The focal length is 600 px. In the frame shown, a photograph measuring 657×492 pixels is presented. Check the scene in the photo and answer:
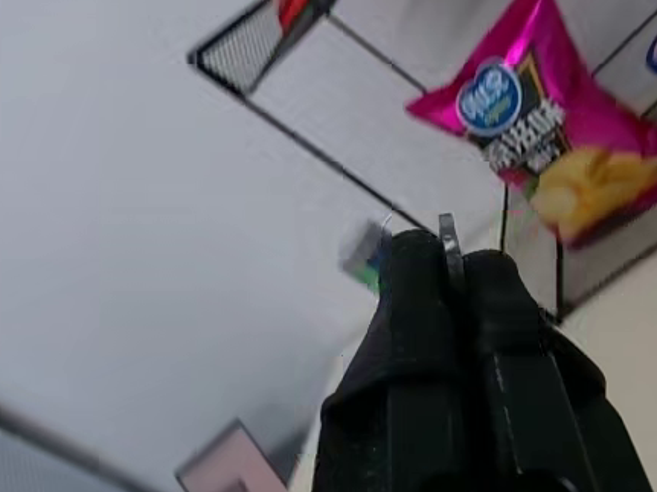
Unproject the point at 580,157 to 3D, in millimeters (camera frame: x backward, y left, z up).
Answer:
(-416, -181, 64)

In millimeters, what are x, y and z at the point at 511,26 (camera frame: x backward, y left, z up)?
(-413, -130, 156)

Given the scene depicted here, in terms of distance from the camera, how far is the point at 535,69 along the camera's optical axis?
40.3 cm

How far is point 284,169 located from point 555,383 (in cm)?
72.9

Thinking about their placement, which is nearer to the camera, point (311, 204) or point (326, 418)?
point (326, 418)

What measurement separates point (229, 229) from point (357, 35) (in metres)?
0.359

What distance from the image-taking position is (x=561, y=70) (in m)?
0.400

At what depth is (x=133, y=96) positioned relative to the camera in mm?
783

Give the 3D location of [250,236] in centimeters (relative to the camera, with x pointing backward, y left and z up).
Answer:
(-87.4, 11.0, 1.3)

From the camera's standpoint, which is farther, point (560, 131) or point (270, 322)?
point (270, 322)

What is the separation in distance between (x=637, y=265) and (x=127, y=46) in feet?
2.034

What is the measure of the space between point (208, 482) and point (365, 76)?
35.53 inches

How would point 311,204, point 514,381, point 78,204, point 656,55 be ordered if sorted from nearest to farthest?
1. point 514,381
2. point 656,55
3. point 311,204
4. point 78,204

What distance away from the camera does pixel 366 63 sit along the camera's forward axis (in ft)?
2.126

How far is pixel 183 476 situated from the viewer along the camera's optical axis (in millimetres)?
1259

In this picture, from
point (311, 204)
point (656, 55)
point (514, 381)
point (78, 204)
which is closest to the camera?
point (514, 381)

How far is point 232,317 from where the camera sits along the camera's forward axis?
999mm

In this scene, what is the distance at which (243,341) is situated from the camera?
1.033 metres

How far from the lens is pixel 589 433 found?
6.3cm

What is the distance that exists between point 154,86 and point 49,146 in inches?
8.74

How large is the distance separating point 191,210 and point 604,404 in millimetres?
843

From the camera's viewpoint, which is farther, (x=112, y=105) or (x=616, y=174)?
(x=112, y=105)

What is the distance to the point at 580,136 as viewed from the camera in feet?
1.338
